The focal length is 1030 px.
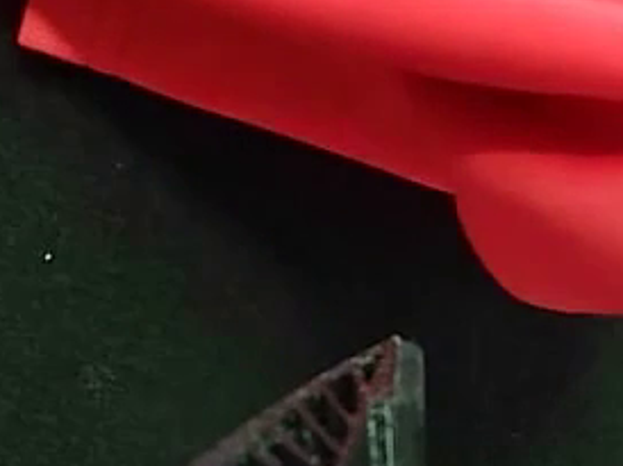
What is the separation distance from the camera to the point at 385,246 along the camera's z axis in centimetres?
21.3

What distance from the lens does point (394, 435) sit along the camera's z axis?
0.127 m

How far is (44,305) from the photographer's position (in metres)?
0.210

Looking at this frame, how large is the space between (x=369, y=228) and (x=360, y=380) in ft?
0.278

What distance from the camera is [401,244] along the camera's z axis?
0.213 metres

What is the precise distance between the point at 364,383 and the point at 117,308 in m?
0.092

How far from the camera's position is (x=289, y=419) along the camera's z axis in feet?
0.393

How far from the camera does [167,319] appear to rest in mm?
212

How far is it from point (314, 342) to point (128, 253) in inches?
1.61

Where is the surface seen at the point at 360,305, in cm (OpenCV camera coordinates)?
(1.0, 1.5, 21.4)

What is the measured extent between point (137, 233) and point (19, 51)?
0.133 feet

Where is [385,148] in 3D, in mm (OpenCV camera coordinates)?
(14, -16, 193)

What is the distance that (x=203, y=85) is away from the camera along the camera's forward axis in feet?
0.649

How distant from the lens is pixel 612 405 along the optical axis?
0.725ft

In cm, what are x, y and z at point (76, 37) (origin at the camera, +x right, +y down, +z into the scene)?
(-4.3, -3.6, 19.8)

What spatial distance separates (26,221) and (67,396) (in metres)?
0.035

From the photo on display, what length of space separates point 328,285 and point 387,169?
0.098ft

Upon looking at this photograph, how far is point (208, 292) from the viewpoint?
211 millimetres
